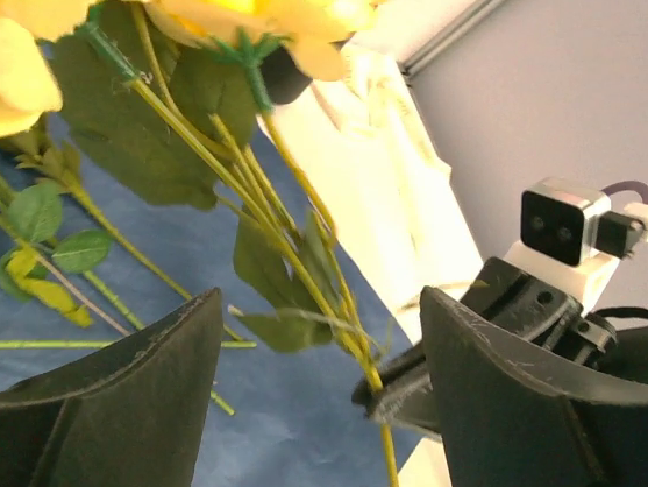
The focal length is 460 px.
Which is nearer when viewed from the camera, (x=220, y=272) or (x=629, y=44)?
(x=220, y=272)

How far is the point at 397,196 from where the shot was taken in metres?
0.693

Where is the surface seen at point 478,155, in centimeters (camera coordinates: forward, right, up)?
(86.4, 29.5, 16.8)

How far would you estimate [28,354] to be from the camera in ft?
1.015

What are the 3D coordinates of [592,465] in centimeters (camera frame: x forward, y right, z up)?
(5.7, 3.4, -2.8)

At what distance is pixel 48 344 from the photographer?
316 mm

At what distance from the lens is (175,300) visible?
396 mm

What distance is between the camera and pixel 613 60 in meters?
0.700

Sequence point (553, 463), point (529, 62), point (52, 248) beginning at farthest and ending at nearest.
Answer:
1. point (529, 62)
2. point (52, 248)
3. point (553, 463)

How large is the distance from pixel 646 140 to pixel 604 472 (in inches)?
31.12

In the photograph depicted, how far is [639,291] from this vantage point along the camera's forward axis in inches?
27.44

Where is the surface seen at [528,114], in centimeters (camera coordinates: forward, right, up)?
(79.5, 36.1, 22.7)

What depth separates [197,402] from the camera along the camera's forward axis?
12.5cm

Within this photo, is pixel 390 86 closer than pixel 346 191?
No

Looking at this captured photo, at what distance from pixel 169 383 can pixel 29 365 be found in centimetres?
26.9

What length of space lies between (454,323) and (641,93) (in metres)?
0.761

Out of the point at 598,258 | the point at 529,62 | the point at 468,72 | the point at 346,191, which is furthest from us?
the point at 468,72

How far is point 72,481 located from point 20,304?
1.020ft

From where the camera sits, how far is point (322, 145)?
0.623 meters

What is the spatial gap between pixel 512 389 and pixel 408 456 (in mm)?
450

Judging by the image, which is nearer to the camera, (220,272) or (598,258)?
(598,258)

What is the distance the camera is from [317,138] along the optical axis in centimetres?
62.1

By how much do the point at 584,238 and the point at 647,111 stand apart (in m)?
0.582
